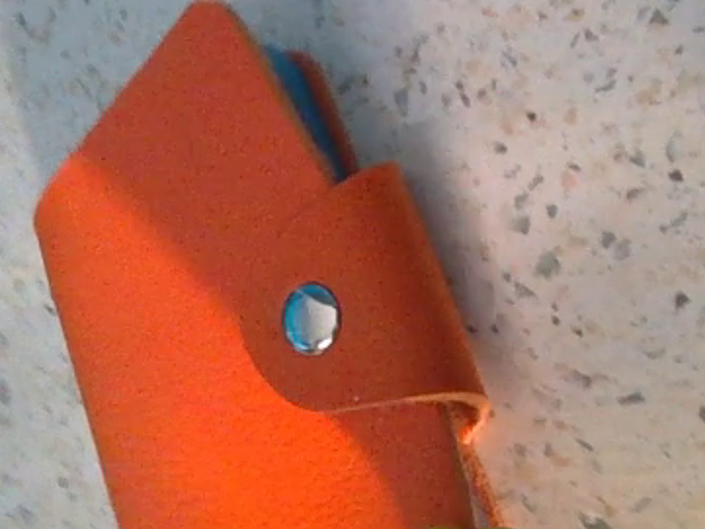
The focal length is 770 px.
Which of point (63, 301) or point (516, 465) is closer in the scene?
point (516, 465)

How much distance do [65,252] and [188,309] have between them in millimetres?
35

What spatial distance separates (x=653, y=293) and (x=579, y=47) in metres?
0.04

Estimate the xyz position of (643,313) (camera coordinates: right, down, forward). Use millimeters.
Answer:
(37, 6, 94)

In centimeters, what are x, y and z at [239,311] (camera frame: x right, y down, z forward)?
(-1.6, 0.7, 11.7)

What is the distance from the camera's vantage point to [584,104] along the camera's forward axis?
0.328 feet

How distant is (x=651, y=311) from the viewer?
93mm

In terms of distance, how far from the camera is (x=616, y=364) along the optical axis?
9.6 centimetres

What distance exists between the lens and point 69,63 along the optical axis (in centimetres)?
17.7

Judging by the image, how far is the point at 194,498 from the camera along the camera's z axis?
0.404ft

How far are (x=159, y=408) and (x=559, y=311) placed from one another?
6.8cm

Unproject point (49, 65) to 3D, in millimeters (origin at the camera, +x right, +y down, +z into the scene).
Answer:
(-67, -44, 182)

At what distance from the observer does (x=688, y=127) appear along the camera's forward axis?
0.299 feet

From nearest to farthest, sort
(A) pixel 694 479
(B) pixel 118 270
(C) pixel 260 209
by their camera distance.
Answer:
(A) pixel 694 479, (C) pixel 260 209, (B) pixel 118 270

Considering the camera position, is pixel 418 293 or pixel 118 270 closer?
pixel 418 293

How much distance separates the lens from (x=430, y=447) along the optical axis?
0.10 meters

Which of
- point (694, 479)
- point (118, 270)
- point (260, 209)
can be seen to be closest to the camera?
point (694, 479)

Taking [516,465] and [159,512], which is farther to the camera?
[159,512]

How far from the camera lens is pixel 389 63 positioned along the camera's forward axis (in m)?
0.12

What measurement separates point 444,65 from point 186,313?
5.5cm

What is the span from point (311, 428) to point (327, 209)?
0.100ft

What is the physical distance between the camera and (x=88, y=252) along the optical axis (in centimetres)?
14.1
